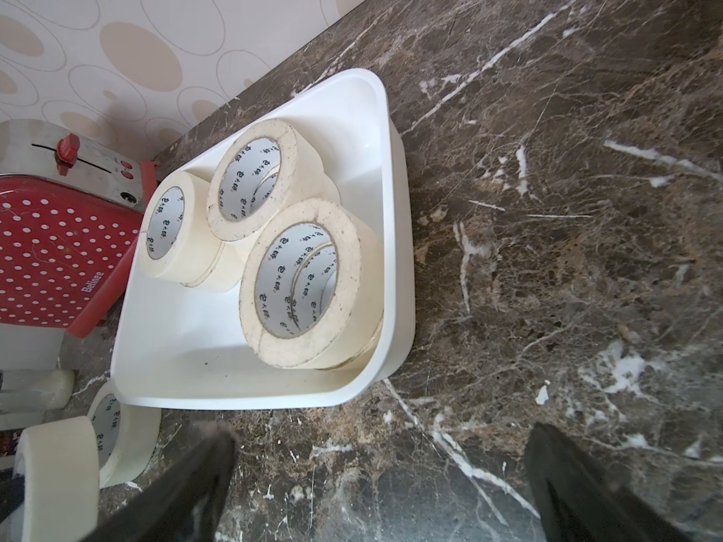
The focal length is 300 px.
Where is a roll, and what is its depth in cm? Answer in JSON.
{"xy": [311, 294], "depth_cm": 27.8}
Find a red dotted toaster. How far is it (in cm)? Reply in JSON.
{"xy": [49, 206], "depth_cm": 37.8}
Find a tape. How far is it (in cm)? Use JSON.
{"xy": [278, 179], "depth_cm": 25.8}
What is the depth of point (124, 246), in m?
0.454
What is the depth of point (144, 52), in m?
0.476
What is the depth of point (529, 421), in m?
0.194
